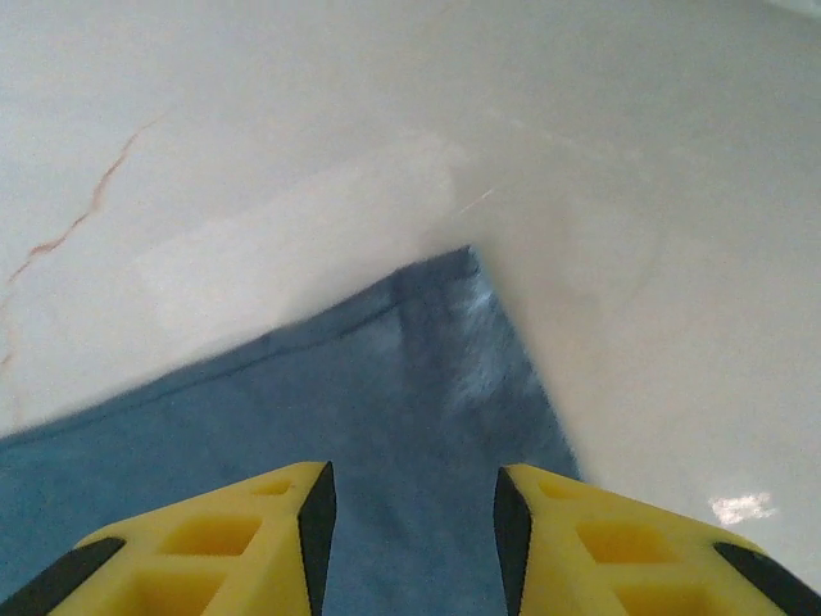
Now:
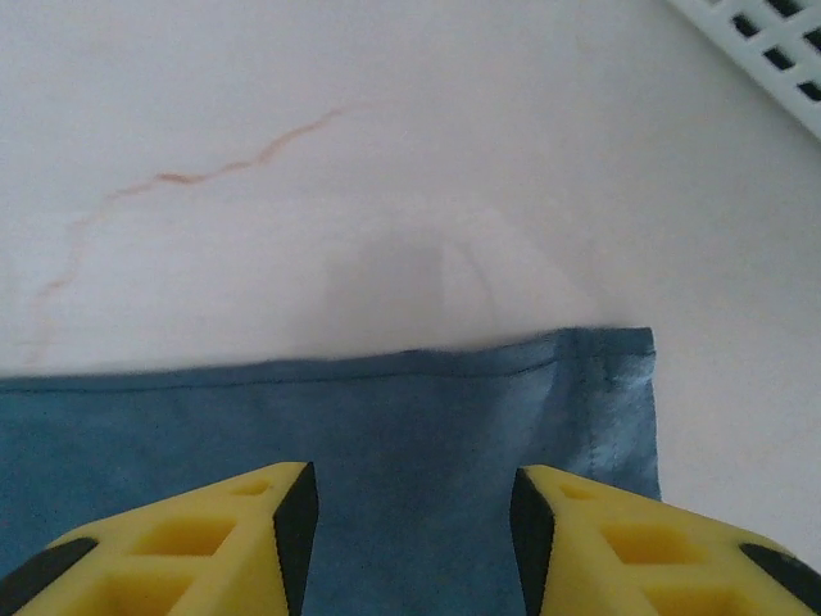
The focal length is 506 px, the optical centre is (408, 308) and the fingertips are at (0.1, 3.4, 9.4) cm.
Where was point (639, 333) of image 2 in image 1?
[458, 255]
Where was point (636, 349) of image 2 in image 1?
[459, 272]
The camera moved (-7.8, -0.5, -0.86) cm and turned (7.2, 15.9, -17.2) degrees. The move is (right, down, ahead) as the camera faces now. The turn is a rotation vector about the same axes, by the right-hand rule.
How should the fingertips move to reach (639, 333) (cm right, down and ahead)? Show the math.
Match in image 1: (458, 255)
Lens distortion: small
Without the rotation = (458, 255) rotated by (-7.2, -15.9, 17.2) degrees = (322, 314)
Parallax in x = 322 − 639 = -317 px
Pixels from centre = 322 − 408 = -86 px
Depth = (focal length × move right − pixels from centre × move ahead) / parallax = (506 × (-7.8) − (-86) × (-0.86)) / (-317) = (-3946.8 − 73.96) / (-317) = -4020.76 / (-317) = 12.7 cm
Right of the camera = (x − centre x) × depth / focal length = (639 − 408) × 12.7 / 506 = 5.8 cm
Down from the camera = (y − centre y) × depth / focal length = (333 − 308) × 12.7 / 506 = 0.6 cm
From the fingertips = (right, down, depth) − fingertips = (5.8, 0.6, 12.7) − (0.1, 3.4, 9.4) = (5.7, -2.8, 3.3) cm
Between the fingers? no
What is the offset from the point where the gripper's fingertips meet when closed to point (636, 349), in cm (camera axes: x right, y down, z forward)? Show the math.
Match in image 1: (459, 272)
Lens distortion: small
Without the rotation = (459, 272) rotated by (-7.2, -15.9, 17.2) degrees = (318, 331)
Parallax in x = 318 − 636 = -318 px
Pixels from centre = 318 − 408 = -90 px
Depth = (focal length × move right − pixels from centre × move ahead) / parallax = (506 × (-7.8) − (-90) × (-0.86)) / (-318) = (-3946.8 − 77.4) / (-318) = -4024.2 / (-318) = 12.7 cm
Right of the camera = (x − centre x) × depth / focal length = (636 − 408) × 12.7 / 506 = 5.7 cm
Down from the camera = (y − centre y) × depth / focal length = (349 − 308) × 12.7 / 506 = 1.0 cm
From the fingertips = (right, down, depth) − fingertips = (5.7, 1.0, 12.7) − (0.1, 3.4, 9.4) = (5.6, -2.4, 3.3) cm
Between the fingers? no
